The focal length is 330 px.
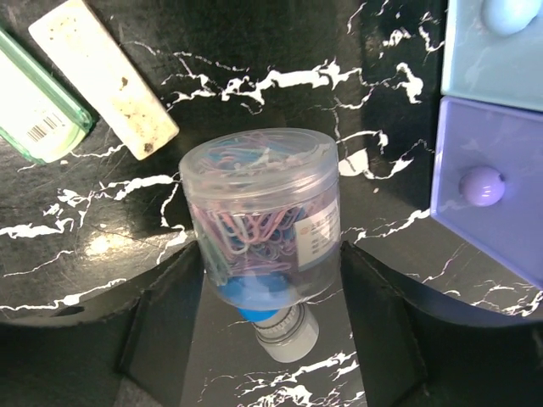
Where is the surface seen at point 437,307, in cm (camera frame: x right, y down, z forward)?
(3.8, 2.3, 7.7)

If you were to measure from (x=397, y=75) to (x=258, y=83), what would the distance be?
71 mm

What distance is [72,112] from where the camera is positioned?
4.67 inches

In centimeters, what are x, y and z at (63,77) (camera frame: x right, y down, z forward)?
(-7.8, -4.8, 12.1)

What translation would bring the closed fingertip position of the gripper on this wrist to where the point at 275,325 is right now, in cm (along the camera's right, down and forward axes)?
(0.2, 3.7, 1.0)

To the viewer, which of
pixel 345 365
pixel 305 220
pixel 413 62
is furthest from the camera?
pixel 345 365

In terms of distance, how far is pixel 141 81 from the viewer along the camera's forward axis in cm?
12.3

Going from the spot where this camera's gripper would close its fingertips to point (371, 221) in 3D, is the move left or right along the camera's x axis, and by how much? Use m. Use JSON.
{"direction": "right", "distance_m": 0.058}

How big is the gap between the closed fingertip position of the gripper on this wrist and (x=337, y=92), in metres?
0.08

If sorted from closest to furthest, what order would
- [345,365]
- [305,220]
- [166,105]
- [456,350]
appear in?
[456,350] < [305,220] < [166,105] < [345,365]

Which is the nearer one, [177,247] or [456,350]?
[456,350]

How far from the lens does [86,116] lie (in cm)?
12.2

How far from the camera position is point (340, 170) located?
0.17m

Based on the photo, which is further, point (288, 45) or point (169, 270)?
point (288, 45)

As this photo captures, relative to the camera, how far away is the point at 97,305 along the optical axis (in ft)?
0.26

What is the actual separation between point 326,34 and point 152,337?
5.35 inches

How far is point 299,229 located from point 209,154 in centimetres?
4.4

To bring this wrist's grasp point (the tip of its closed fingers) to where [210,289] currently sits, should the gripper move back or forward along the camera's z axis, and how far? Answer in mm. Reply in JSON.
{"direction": "forward", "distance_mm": 31}

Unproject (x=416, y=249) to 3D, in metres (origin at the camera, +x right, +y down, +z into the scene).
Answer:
(0.092, 0.028, 0.215)

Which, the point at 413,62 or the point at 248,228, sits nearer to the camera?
the point at 248,228

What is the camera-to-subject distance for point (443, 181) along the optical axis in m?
0.19

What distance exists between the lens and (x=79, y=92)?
12.4 cm

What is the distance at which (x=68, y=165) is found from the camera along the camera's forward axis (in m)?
0.14

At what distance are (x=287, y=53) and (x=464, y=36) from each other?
81mm

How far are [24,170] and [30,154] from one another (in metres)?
0.02

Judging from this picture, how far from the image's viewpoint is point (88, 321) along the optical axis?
0.215ft

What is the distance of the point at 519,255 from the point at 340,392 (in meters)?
0.17
